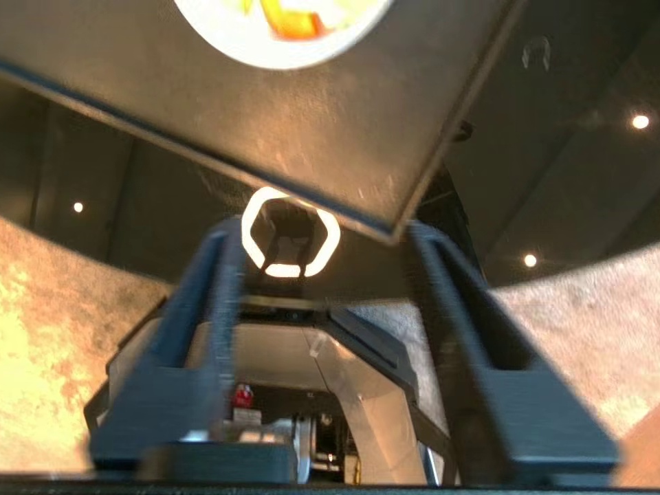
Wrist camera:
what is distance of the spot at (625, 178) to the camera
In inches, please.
10.7 in.
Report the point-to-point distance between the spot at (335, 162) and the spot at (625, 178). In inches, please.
Around 6.6 in.
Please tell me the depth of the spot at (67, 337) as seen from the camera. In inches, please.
The spot at (67, 337) sits about 37.2 in away.
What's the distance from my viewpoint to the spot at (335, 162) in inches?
11.0 in.
